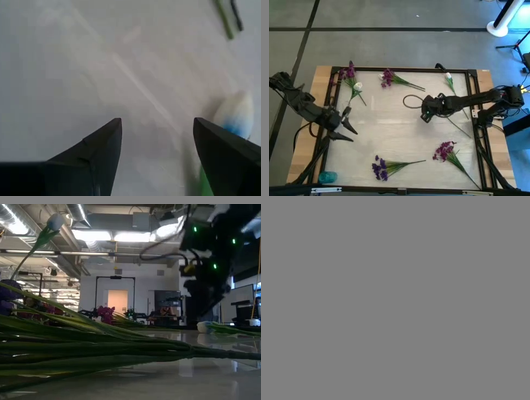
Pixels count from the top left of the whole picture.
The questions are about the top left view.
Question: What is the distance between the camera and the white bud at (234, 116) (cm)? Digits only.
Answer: 17.1

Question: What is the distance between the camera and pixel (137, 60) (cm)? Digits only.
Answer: 18.0

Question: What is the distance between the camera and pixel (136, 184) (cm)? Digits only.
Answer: 16.4

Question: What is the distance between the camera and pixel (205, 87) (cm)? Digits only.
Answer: 18.4

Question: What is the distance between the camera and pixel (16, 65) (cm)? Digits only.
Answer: 16.7

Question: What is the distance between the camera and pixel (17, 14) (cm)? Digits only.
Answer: 17.3

